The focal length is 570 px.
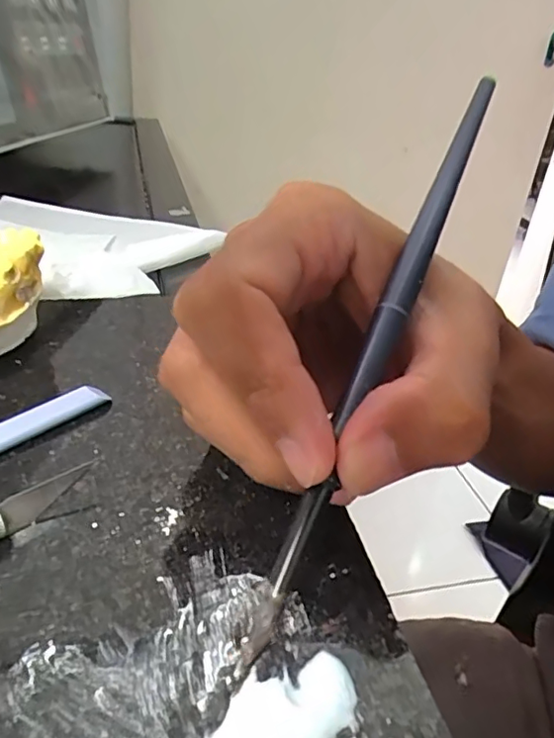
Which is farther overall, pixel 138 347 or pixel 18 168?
pixel 18 168

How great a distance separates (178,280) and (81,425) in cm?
17.8

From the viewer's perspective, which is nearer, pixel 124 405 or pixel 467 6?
pixel 124 405

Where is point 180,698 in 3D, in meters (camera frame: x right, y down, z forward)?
(-0.018, 0.061, 0.105)

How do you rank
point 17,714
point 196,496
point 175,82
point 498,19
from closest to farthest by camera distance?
1. point 17,714
2. point 196,496
3. point 175,82
4. point 498,19

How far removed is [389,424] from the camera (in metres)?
0.120

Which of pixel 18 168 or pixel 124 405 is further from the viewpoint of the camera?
pixel 18 168

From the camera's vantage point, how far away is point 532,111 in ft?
3.287

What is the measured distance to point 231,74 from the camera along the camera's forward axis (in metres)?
0.882

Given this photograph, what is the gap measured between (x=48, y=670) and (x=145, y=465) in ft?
0.193

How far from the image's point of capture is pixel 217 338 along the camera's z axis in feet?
0.384

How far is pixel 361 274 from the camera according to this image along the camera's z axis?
0.143 metres

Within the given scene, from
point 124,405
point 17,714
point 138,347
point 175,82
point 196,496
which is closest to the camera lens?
point 17,714

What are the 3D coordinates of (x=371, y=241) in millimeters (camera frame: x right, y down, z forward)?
(24, -33, 145)

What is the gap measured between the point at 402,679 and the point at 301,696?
0.069 feet

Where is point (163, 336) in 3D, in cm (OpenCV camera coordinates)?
(-4.4, -1.2, 21.7)

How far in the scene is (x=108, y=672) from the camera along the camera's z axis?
4.26 inches

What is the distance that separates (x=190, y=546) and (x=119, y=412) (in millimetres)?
57

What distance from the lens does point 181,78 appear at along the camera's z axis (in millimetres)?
784

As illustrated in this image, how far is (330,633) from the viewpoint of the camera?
120 millimetres

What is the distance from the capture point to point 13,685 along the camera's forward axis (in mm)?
105

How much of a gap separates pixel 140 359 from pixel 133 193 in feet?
2.193

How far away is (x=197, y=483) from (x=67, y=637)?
51 millimetres
